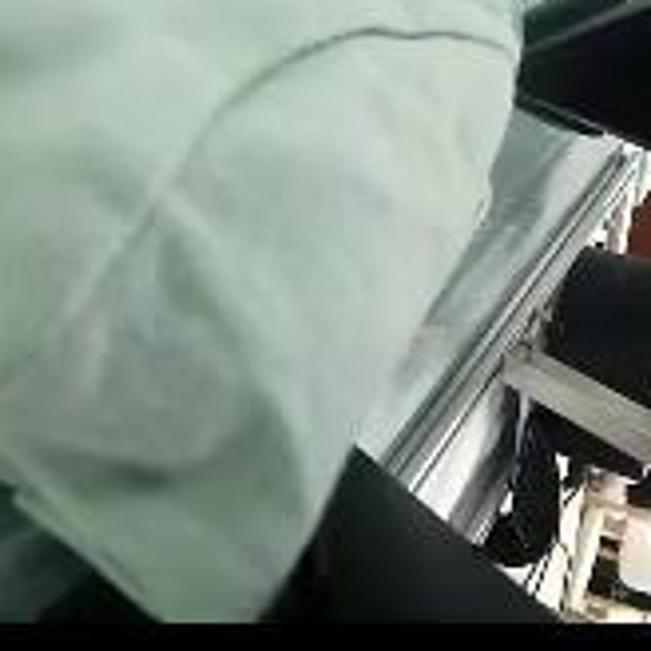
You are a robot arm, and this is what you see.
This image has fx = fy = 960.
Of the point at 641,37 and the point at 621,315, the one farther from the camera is the point at 621,315.
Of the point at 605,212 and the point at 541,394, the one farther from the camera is the point at 605,212.
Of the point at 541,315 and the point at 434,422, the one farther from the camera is the point at 541,315.
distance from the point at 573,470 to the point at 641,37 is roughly 15 inches
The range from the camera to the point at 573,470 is 26 inches.
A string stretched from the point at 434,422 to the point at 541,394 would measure 5 inches.
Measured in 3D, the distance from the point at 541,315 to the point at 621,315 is 2 inches.
